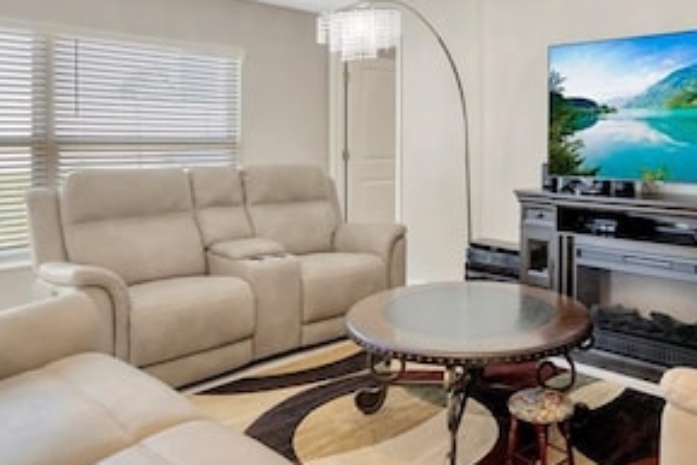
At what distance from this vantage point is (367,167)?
539 centimetres

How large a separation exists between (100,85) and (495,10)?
2.78 metres

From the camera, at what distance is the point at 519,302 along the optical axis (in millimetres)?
2631

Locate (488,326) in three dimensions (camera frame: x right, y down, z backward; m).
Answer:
(0.55, 0.35, -2.34)

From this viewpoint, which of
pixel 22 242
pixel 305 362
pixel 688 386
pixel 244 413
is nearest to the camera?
pixel 688 386

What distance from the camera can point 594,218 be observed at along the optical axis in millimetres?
3319

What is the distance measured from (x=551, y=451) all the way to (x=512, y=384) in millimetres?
562

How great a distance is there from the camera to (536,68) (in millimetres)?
3907

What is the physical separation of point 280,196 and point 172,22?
1.61 meters

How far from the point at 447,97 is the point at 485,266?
1364 millimetres

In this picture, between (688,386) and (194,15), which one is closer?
(688,386)

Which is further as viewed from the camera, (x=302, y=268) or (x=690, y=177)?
(x=302, y=268)

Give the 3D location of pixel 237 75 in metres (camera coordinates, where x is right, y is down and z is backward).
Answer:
(-0.83, -1.27, -5.00)

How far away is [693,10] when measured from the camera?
3056 millimetres

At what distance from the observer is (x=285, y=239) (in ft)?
13.3

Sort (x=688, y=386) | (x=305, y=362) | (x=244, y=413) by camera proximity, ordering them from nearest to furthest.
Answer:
(x=688, y=386) → (x=244, y=413) → (x=305, y=362)

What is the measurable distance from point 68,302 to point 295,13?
3552 millimetres

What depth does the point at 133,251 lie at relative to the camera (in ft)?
11.6

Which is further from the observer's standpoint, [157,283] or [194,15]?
[194,15]

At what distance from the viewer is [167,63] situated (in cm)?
473

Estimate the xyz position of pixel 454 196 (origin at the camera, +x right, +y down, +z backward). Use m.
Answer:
(0.84, -0.29, -4.64)

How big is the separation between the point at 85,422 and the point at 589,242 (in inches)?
99.2

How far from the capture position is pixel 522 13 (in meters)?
3.95
